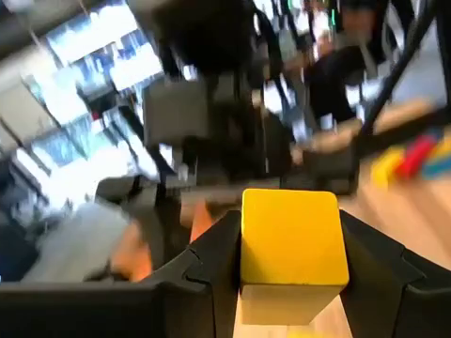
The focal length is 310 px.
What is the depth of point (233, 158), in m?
0.20
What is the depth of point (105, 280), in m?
0.61
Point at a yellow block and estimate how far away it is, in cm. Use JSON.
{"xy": [292, 258], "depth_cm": 8.2}
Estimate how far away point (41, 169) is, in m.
4.01
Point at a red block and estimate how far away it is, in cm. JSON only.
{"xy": [413, 160], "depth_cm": 51.9}
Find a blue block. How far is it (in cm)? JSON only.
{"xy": [445, 164], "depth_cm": 50.6}
